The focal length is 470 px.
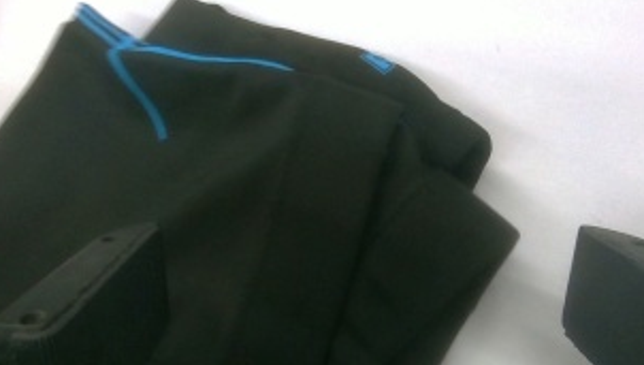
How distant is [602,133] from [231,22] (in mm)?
132

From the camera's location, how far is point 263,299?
11.7cm

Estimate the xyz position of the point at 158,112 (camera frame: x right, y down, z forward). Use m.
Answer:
(-0.057, -0.024, 0.164)

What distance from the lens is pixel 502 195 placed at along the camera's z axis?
0.139 m

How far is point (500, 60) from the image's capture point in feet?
0.518

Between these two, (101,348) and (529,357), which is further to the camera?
(529,357)

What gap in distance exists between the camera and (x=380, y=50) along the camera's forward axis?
176 mm

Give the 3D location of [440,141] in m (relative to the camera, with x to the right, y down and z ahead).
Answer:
(0.032, -0.011, 0.127)

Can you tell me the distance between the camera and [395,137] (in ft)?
0.412

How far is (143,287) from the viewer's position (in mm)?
82

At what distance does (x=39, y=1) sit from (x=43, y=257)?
17.5 cm

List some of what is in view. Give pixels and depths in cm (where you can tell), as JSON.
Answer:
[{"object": "blue cord", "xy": [114, 58]}, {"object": "cloth", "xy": [222, 265], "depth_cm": 12.7}]

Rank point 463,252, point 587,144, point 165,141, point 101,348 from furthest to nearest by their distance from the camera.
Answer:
1. point 165,141
2. point 587,144
3. point 463,252
4. point 101,348

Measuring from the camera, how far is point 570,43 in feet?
0.499

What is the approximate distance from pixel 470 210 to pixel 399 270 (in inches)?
0.92

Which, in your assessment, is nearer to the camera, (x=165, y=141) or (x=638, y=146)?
(x=638, y=146)

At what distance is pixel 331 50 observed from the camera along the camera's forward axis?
0.156m

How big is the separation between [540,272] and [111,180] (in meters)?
0.145
